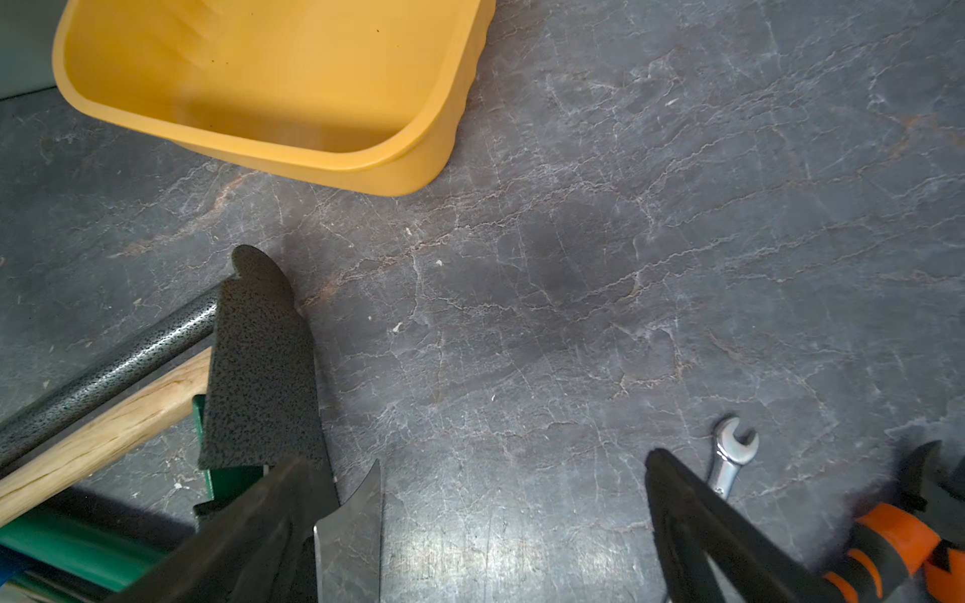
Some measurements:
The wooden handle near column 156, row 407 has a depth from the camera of 0.20 m.
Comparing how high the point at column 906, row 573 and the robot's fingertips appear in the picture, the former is lower.
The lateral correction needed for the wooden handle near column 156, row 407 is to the left.
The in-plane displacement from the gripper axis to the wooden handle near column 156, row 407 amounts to 0.19 m to the left and 0.06 m down.
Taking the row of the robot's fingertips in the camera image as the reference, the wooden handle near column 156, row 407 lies above it.
